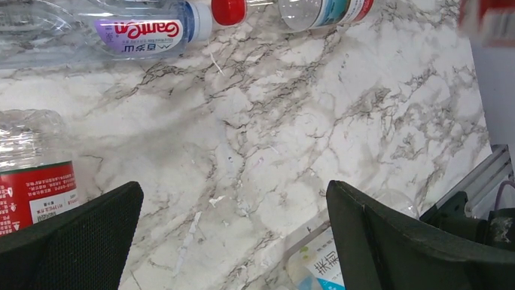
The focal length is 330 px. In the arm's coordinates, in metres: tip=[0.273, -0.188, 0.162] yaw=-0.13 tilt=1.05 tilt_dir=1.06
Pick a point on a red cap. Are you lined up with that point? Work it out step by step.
Red cap: at (229, 0)
Where the gripper would land if it went straight down: (140, 179)
Offset right in the picture ≈ 0.061 m
Offset up in the picture ≈ 0.154 m
Picture right, in the arm's axes = (cos(yaw), sin(yaw)) = (cos(-0.13), sin(-0.13)) = (0.992, -0.130)
Picture up, in the arm's axes = (-sin(yaw), cos(yaw)) = (0.130, 0.992)
Move = offset right × picture right + offset up × picture up = 0.061 × (0.992, -0.130) + 0.154 × (0.130, 0.992) = (0.081, 0.145) m
New position = tip + move = (0.273, -0.188) + (0.081, 0.145) = (0.354, -0.043) m
Length of the move = √(0.081² + 0.145²) = 0.166 m
Lined up (within 0.02 m)? 0.166 ≥ 0.02, so no
